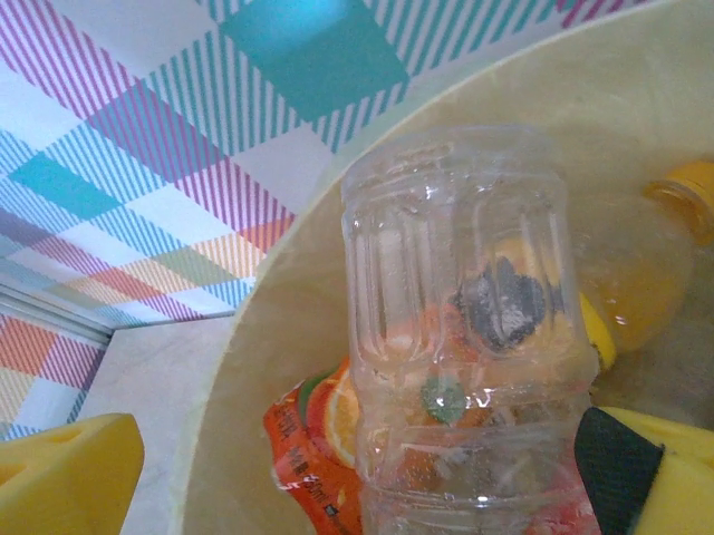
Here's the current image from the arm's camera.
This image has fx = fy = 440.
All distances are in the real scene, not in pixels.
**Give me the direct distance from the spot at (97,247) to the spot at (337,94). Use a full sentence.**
In the real scene, the spot at (97,247) and the spot at (337,94) are separated by 17.4 inches, point to point.

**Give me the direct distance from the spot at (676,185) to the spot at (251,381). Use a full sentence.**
In the real scene, the spot at (676,185) and the spot at (251,381) are separated by 7.7 inches, point to point.

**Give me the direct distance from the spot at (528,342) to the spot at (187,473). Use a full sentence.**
In the real scene, the spot at (528,342) and the spot at (187,473) are separated by 4.9 inches, point to point.

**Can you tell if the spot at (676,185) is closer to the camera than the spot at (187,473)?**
No

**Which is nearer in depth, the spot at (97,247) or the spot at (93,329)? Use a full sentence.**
Weighing the spot at (97,247) against the spot at (93,329) for camera distance, the nearer is the spot at (97,247).

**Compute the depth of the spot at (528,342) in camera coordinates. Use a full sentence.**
The spot at (528,342) appears at a camera distance of 5.6 inches.

